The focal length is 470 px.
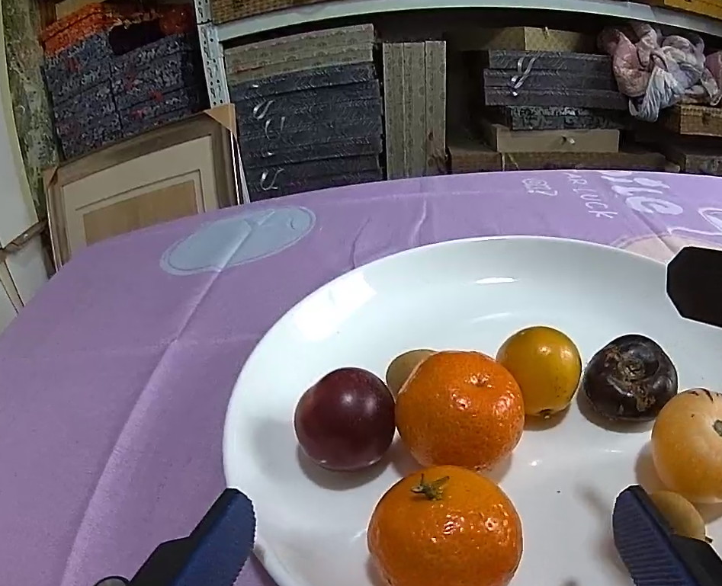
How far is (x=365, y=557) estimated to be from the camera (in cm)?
14.2

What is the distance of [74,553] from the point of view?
17.0 centimetres

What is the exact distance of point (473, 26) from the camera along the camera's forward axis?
3.742ft

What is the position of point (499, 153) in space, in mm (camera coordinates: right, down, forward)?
(352, -378, 1169)

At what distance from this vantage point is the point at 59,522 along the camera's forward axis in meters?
0.187

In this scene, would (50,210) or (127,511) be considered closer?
(127,511)

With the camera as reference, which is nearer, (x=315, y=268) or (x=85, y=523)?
(x=85, y=523)

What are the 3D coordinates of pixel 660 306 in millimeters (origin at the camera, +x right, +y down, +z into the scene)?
(168, 3, 227)

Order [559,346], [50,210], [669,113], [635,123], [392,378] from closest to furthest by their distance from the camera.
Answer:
1. [559,346]
2. [392,378]
3. [669,113]
4. [635,123]
5. [50,210]

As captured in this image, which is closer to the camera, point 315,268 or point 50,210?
point 315,268

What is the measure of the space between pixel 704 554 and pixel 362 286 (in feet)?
0.730

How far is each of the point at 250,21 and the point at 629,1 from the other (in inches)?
38.73

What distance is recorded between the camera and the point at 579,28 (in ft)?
3.625

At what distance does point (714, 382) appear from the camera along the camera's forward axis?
0.593 ft

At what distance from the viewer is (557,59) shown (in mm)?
1052

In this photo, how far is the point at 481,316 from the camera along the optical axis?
264 millimetres

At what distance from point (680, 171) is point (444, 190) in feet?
3.255

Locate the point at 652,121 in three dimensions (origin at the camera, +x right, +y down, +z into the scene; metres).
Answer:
(0.765, -0.506, 1.051)

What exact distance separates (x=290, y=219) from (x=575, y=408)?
36.6cm

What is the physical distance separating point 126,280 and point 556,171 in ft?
1.644

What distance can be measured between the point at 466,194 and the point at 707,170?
1027 mm

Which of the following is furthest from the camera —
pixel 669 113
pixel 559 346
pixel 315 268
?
pixel 669 113

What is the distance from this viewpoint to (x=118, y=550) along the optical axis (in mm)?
170
